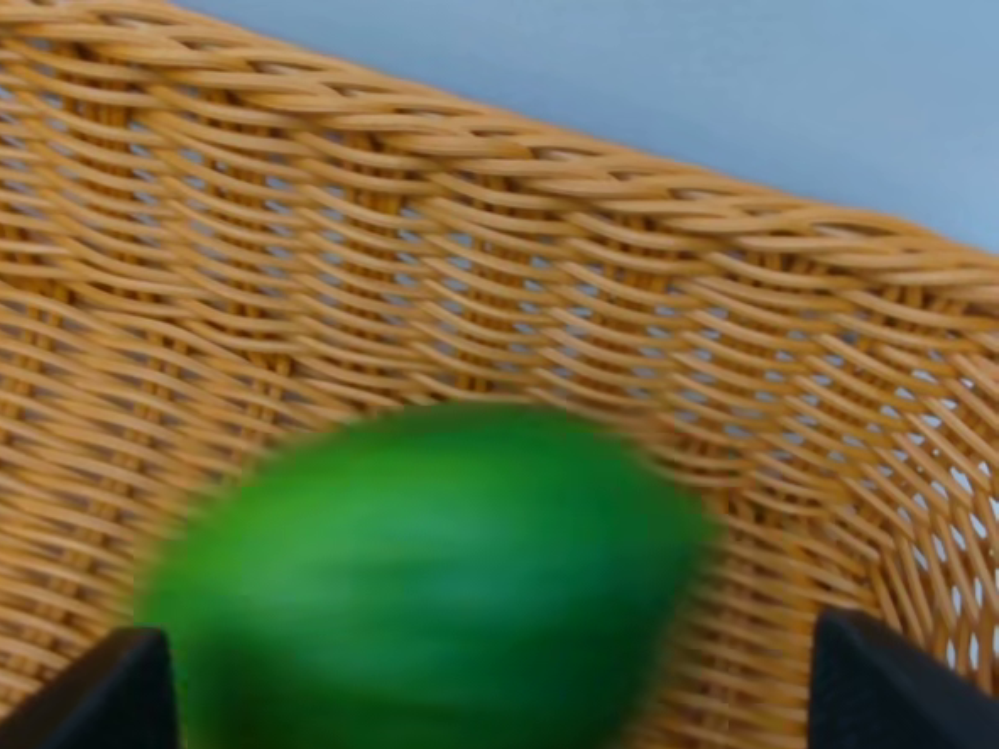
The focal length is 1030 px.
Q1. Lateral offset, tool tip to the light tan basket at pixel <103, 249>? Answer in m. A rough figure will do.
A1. I'd say 0.08m left.

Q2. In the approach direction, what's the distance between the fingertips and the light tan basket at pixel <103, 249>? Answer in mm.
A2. 143mm more.

